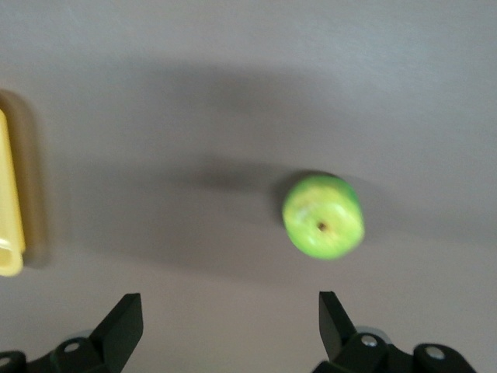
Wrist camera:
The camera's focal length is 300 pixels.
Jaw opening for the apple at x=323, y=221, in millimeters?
~74 mm
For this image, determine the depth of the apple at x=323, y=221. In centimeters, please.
~28 cm
